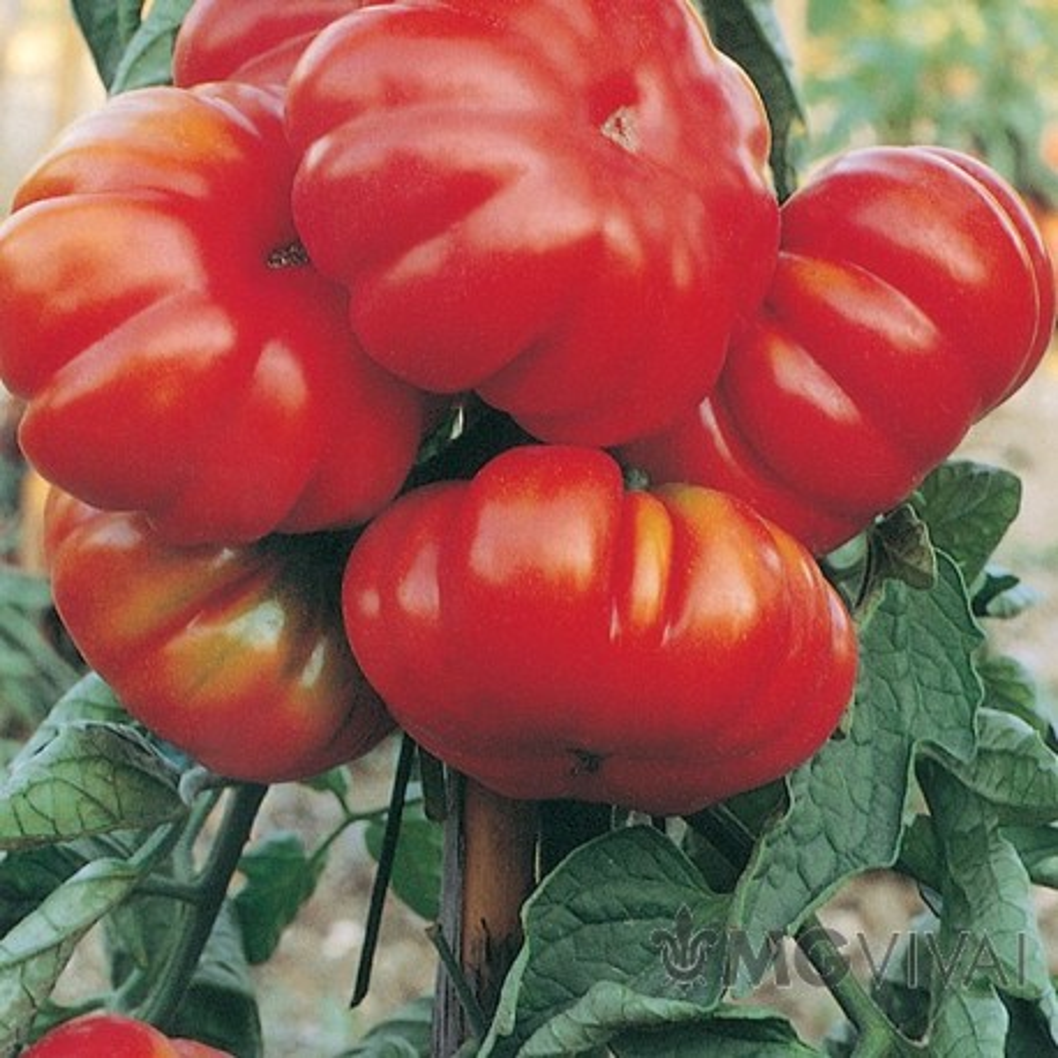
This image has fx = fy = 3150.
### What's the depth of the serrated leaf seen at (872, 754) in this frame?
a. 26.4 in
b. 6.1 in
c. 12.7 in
a

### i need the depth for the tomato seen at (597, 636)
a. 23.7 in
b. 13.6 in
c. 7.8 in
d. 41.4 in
a

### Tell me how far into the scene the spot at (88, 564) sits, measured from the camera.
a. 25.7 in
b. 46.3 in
a

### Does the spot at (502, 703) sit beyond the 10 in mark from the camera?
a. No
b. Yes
b

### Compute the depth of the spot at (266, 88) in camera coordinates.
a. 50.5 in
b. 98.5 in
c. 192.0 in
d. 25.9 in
d

